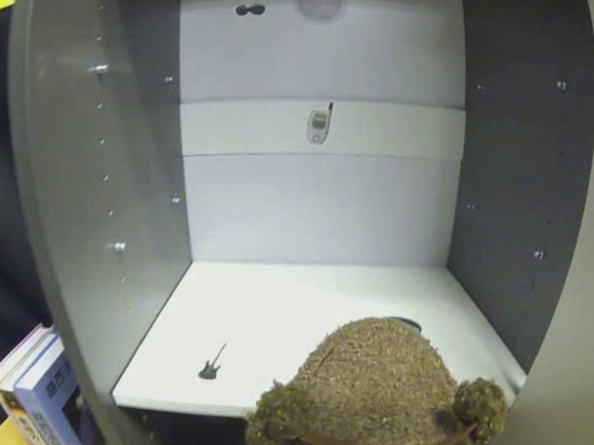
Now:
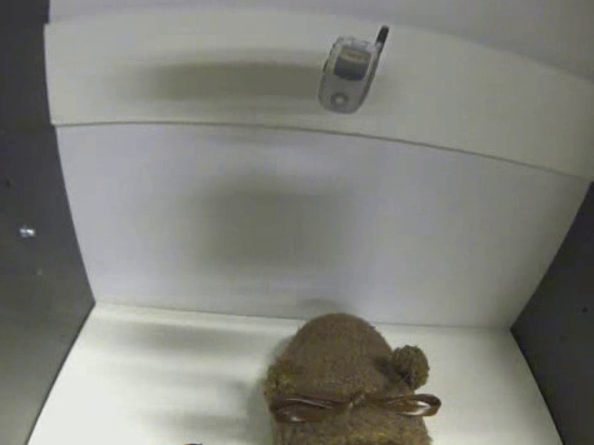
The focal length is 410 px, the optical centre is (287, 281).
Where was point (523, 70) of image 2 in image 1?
[398, 113]
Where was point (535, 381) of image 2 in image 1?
[460, 286]
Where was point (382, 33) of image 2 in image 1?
[330, 105]
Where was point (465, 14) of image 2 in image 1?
[365, 92]
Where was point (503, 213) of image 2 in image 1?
[409, 187]
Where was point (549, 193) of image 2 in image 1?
[433, 173]
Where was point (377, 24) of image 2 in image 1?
[327, 101]
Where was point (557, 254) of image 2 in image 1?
[454, 209]
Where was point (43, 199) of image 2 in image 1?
[176, 190]
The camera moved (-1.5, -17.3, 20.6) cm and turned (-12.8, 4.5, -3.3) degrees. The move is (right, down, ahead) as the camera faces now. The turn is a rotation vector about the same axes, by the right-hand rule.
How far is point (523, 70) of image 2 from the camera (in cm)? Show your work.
In image 1: (398, 113)
Lens distortion: too large to triangulate
Depth: about 16.3 cm
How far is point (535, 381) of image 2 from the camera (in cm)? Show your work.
In image 1: (460, 286)
Lens distortion: too large to triangulate
Depth: about 25.9 cm
